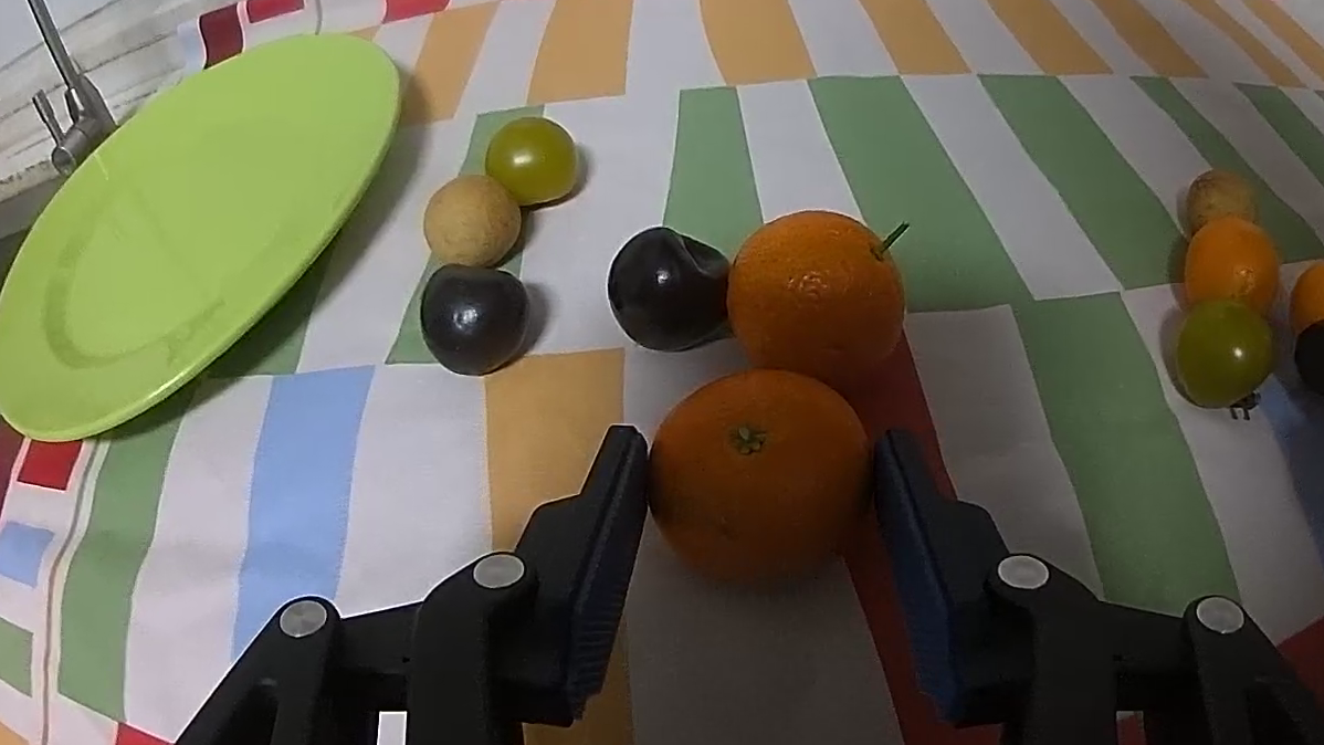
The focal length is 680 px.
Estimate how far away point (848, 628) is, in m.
0.12
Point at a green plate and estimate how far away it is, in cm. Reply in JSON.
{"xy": [211, 202], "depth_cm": 20.2}
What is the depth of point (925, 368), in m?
0.16
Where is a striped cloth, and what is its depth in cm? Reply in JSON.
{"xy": [1028, 97], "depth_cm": 24.4}
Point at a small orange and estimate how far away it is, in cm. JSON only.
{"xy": [764, 457], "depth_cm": 10.9}
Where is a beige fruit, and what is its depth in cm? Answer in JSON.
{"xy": [469, 217], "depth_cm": 17.1}
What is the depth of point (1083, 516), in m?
0.13
